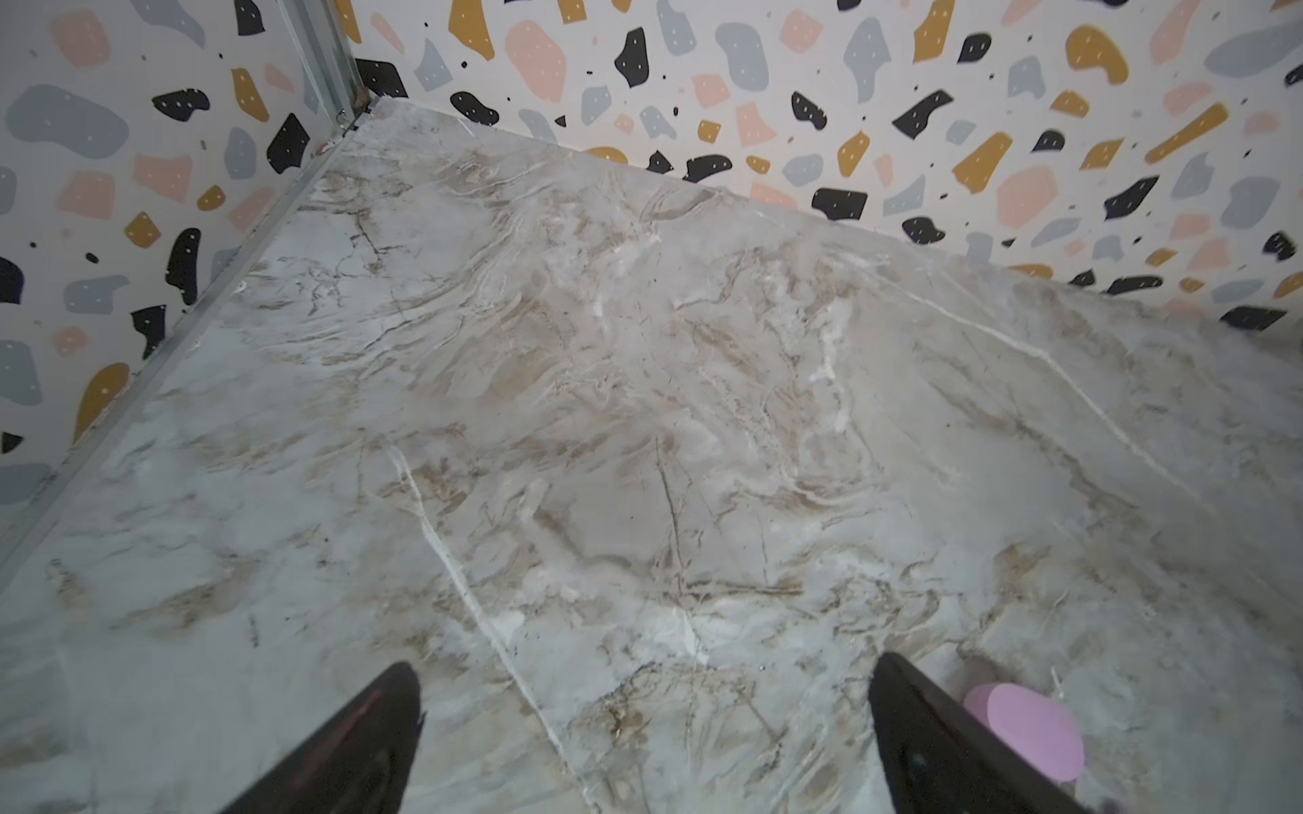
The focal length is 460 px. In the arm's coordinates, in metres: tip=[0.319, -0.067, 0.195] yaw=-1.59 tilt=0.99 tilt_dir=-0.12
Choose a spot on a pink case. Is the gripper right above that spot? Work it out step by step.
Pink case: at (1025, 730)
Spot straight below the gripper: (589, 704)
Offset right in the image ~ 0.249 m
Offset up in the image ~ -0.015 m
Image right, in the arm's axes = (cos(yaw), sin(yaw)) = (cos(-1.59), sin(-1.59)) = (-0.019, -1.000)
Image up, in the arm's axes = (-sin(yaw), cos(yaw)) = (1.000, -0.019)
Move = offset right * image right + offset up * image up = 0.249 * (-0.019, -1.000) + (-0.015) * (1.000, -0.019) = (-0.020, -0.249) m
New position = tip + move = (0.319, -0.067) + (-0.020, -0.249) = (0.299, -0.316) m
Length of the move = sqrt((-0.020)**2 + (-0.249)**2) = 0.250 m
Lined up (within 0.02 m)? 0.250 >= 0.02, so no
